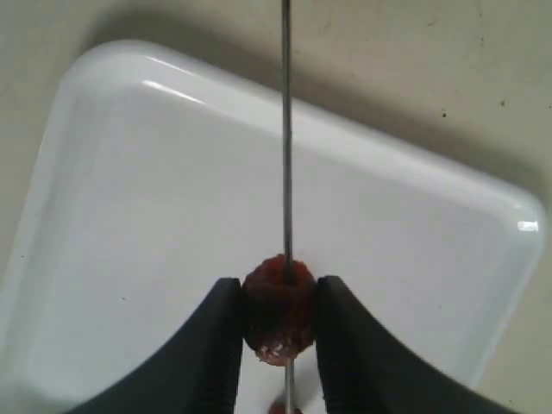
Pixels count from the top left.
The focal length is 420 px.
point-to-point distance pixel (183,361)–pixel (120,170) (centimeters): 12.8
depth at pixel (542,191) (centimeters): 24.6
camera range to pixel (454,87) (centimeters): 21.7
